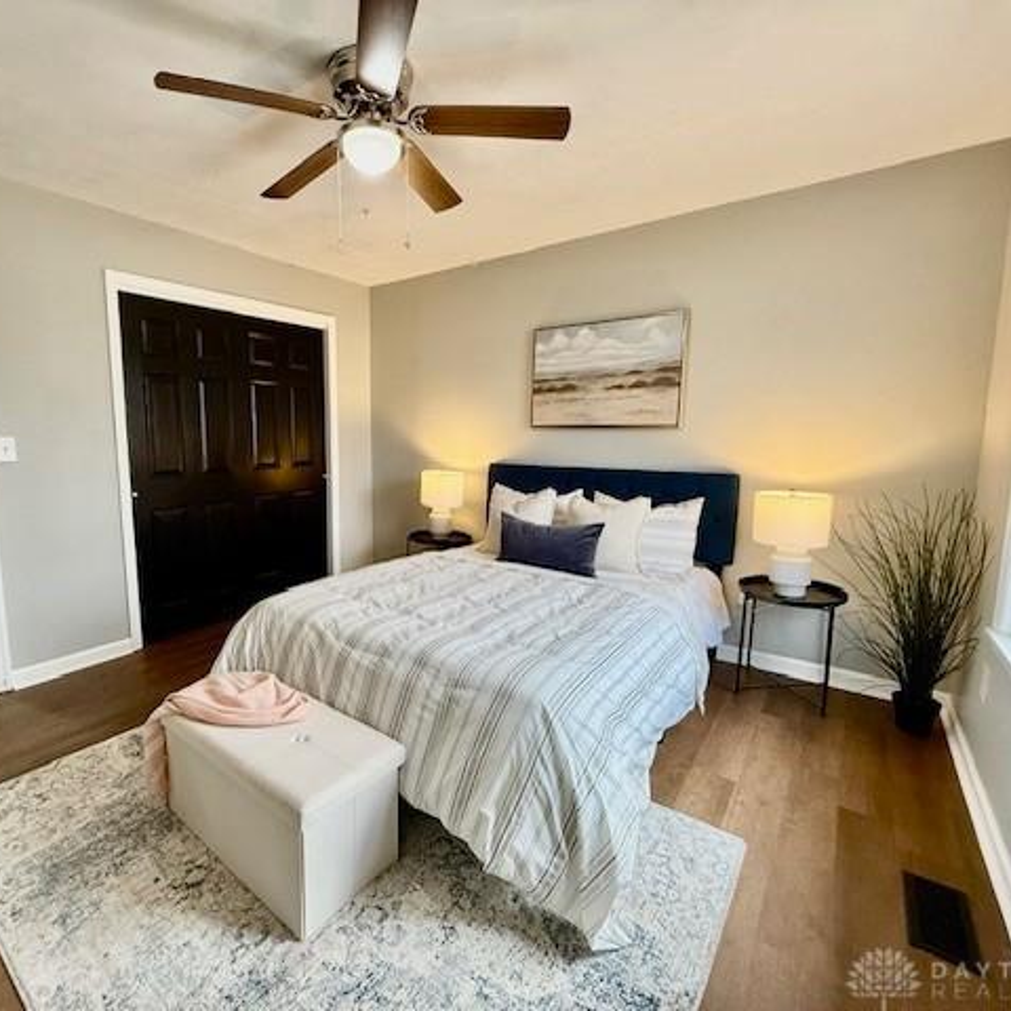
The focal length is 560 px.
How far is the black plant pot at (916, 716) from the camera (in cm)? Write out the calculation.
Edges: (893, 709), (940, 709)
Real span ≈ 20.0 cm
Apparent span = 940 - 893 = 47 px
Depth = focal length * real span / apparent span = 560 * 20.0 / 47 = 238.3 cm
